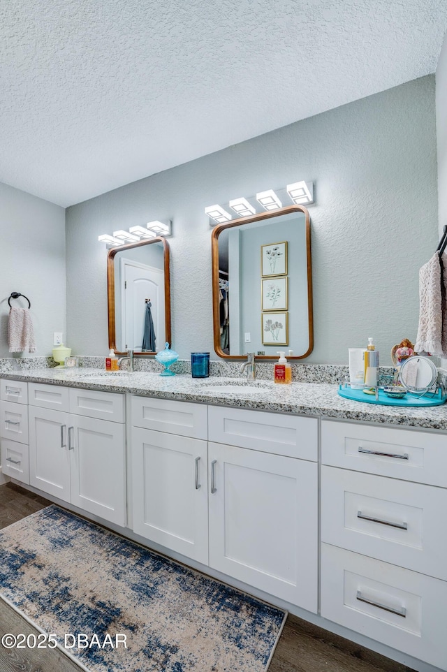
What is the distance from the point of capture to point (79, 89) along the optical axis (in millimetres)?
1634

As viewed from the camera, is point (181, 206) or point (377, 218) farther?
point (181, 206)

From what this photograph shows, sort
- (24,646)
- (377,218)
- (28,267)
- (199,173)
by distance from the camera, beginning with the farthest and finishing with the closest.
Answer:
(28,267) → (199,173) → (377,218) → (24,646)

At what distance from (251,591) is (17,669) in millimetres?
876

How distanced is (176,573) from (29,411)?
1448mm

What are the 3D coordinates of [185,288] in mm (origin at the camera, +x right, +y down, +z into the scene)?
(-274, -344, 2309)

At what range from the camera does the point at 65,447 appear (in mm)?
1995

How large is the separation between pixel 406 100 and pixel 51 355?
311cm

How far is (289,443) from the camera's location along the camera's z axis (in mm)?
1237

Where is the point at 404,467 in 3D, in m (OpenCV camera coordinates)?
(0.58, 0.42, 1.03)

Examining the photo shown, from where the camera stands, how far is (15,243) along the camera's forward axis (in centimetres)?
267

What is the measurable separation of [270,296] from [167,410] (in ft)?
3.00

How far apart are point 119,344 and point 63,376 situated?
560mm

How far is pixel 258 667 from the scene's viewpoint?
109cm

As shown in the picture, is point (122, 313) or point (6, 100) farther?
point (122, 313)

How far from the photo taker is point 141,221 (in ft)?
8.34

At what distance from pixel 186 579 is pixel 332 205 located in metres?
2.04

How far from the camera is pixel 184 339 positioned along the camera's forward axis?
2305 mm

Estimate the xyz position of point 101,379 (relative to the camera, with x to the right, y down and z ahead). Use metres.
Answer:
(-0.78, 0.28, 2.06)

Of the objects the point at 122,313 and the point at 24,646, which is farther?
the point at 122,313

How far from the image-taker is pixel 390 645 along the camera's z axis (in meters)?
1.06

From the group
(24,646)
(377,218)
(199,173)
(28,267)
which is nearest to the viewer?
(24,646)

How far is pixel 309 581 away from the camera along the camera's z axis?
120cm
